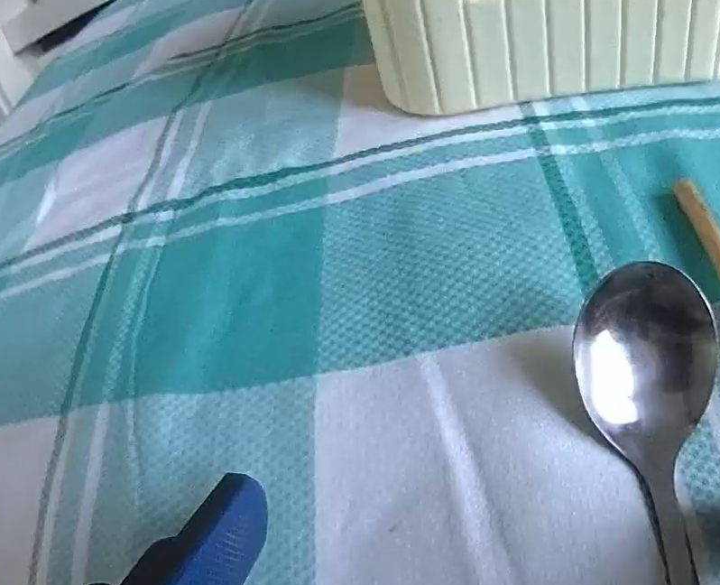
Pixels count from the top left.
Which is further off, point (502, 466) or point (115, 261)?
point (115, 261)

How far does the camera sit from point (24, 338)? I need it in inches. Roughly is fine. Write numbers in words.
eight inches

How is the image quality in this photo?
The scene is lit well enough to see clearly, though fine details look a little soft.

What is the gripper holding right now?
Nothing that can be seen.

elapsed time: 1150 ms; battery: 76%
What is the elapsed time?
1150 ms

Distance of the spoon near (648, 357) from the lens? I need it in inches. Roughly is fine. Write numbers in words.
four inches

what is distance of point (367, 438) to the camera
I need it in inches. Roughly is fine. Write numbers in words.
five inches

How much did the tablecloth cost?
Can't tell from the photo.

